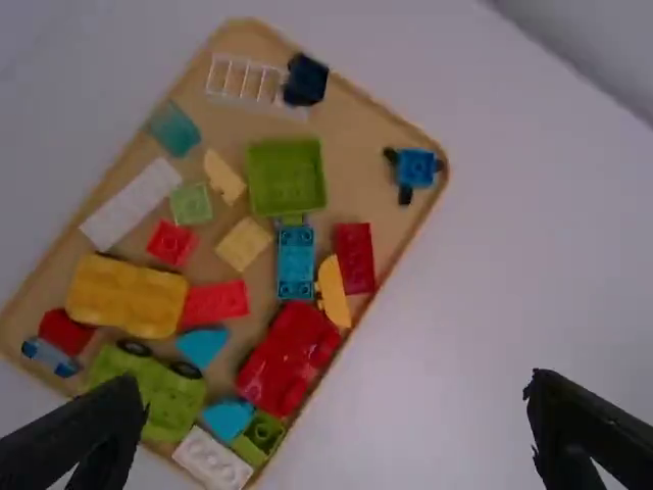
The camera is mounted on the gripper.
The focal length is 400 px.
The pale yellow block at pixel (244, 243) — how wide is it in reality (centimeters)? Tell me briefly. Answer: About 4.4 cm, judging by the image.
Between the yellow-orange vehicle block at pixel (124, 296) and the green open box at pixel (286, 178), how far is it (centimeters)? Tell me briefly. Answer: approx 17.0 cm
